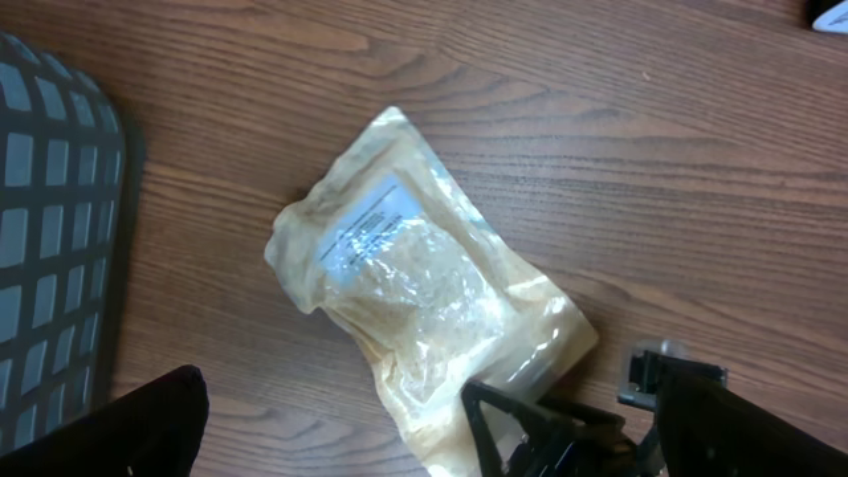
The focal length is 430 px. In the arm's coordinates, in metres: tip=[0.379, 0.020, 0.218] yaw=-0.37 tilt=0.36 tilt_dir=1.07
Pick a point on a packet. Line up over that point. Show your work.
Packet: pixel (387, 253)
Where the gripper would land: (410, 259)
Error right in the picture ≈ -0.016 m
Error up in the picture ≈ 0.005 m
Picture right, in the arm's axes = (cos(yaw), sin(yaw)) = (cos(-0.37), sin(-0.37)) = (0.932, -0.362)
Picture up, in the arm's axes = (-sin(yaw), cos(yaw)) = (0.362, 0.932)
Move = error right × picture right + error up × picture up = -0.016 × (0.932, -0.362) + 0.005 × (0.362, 0.932) = (-0.013, 0.010) m
New position = tip + move = (0.379, 0.020) + (-0.013, 0.010) = (0.366, 0.030) m
Length of the move = √((-0.013)² + 0.010²) = 0.016 m
Lined up already (within 0.02 m)? 0.016 < 0.02, so yes
